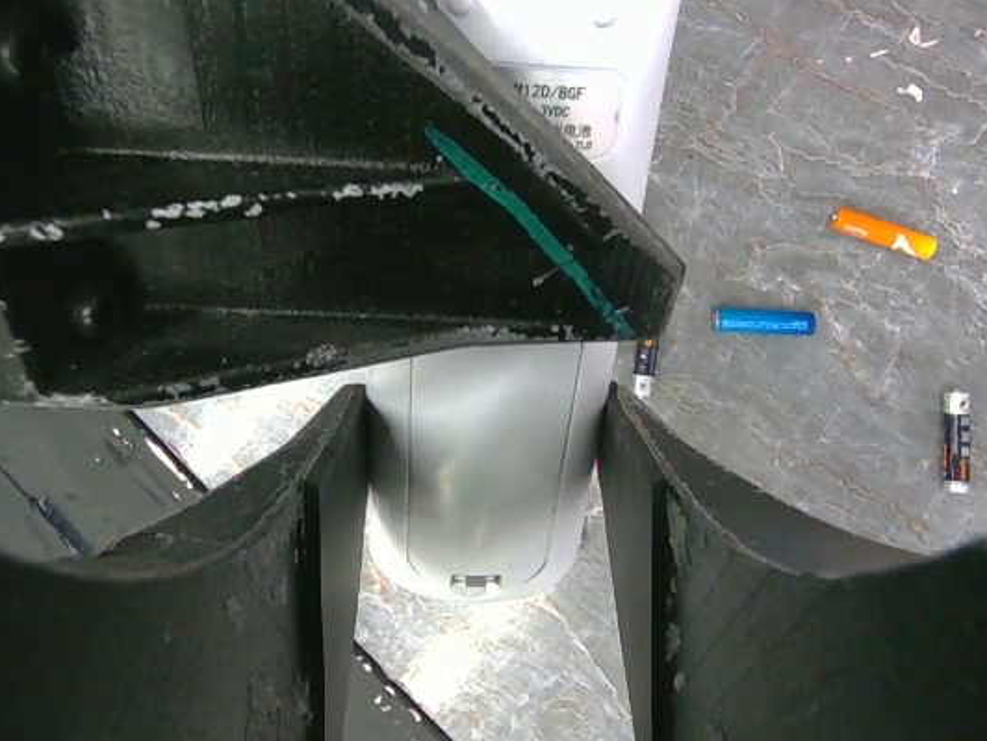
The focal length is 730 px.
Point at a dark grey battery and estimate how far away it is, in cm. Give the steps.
Location: (958, 439)
Endpoints: (954, 493), (958, 391)
Size in pixels = sqrt((958 - 954)^2 + (493 - 391)^2) = 102 px
Actual size: about 4.3 cm
Depth = focal length * actual size / size in pixels = 730 * 4.3 / 102 = 30.8 cm
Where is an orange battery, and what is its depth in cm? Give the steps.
Location: (876, 231)
Endpoints: (834, 216), (934, 250)
Size in pixels = sqrt((934 - 834)^2 + (250 - 216)^2) = 106 px
Actual size: about 4.4 cm
Depth = focal length * actual size / size in pixels = 730 * 4.4 / 106 = 30.3 cm
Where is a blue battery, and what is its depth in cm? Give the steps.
Location: (735, 320)
Endpoints: (713, 319), (815, 322)
Size in pixels = sqrt((815 - 713)^2 + (322 - 319)^2) = 102 px
Actual size: about 4.3 cm
Depth = focal length * actual size / size in pixels = 730 * 4.3 / 102 = 30.8 cm
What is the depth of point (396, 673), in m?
0.326
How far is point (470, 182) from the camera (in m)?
0.086
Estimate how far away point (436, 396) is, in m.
0.121
